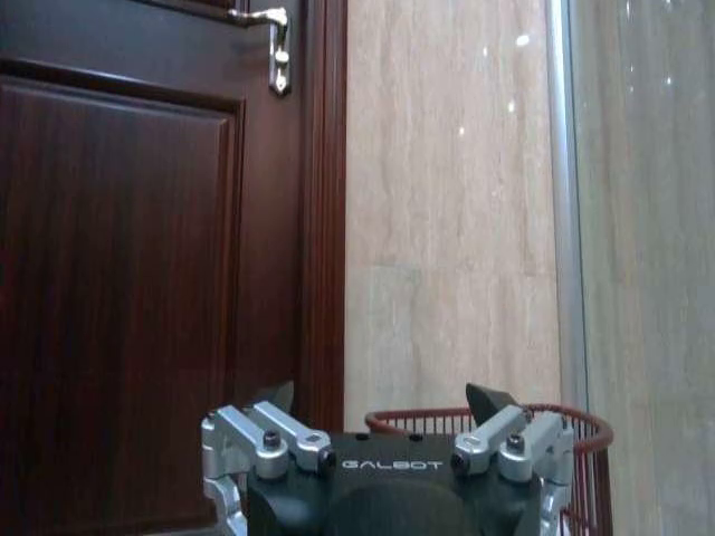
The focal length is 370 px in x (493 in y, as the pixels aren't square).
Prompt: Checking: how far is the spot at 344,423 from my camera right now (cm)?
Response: about 63.7 cm

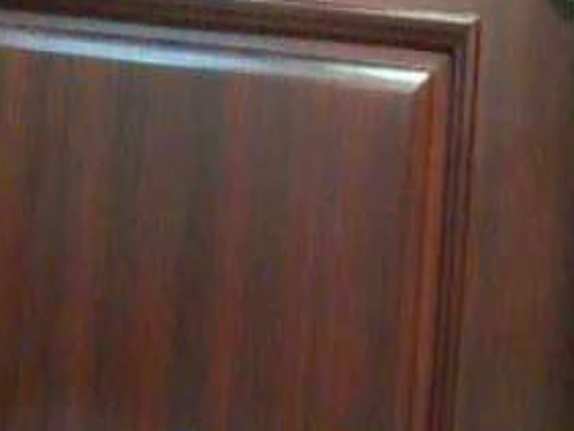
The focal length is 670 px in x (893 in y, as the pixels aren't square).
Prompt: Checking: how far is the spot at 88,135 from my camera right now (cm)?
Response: about 53.1 cm

